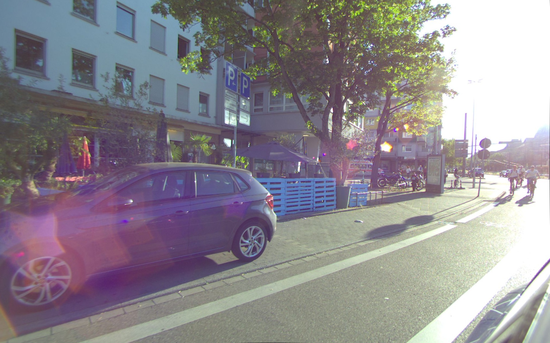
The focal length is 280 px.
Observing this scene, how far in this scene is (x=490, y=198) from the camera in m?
14.5

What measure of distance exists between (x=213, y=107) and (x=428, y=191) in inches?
594

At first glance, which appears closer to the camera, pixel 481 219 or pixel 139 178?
pixel 139 178

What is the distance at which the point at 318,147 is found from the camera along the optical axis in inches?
412

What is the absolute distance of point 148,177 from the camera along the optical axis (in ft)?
12.0

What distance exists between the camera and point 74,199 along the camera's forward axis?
3394 mm

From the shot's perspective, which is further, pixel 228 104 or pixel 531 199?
pixel 531 199

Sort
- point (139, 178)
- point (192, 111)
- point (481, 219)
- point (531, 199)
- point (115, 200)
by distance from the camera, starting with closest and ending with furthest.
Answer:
point (115, 200), point (139, 178), point (481, 219), point (531, 199), point (192, 111)

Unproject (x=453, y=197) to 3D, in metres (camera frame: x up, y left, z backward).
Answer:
(-1.44, -9.28, -14.45)

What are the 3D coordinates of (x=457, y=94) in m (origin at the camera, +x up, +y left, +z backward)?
(4.50, -11.73, -17.97)

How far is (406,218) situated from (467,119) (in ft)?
182

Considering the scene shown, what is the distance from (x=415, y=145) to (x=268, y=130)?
43728 millimetres

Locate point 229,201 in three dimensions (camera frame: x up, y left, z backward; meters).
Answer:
(-0.46, 0.60, -4.12)

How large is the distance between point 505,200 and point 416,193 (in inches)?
155

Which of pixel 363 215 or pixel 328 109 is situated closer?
pixel 363 215

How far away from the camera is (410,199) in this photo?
515 inches

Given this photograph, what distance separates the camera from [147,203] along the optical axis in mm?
3475

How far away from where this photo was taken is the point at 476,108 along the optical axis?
42.3 meters

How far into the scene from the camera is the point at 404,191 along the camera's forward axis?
1652 centimetres

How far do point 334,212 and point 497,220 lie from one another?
483cm

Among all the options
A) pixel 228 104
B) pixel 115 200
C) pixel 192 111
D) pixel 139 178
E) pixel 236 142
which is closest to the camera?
pixel 115 200

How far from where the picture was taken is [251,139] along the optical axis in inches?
975

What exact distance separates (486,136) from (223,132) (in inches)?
657
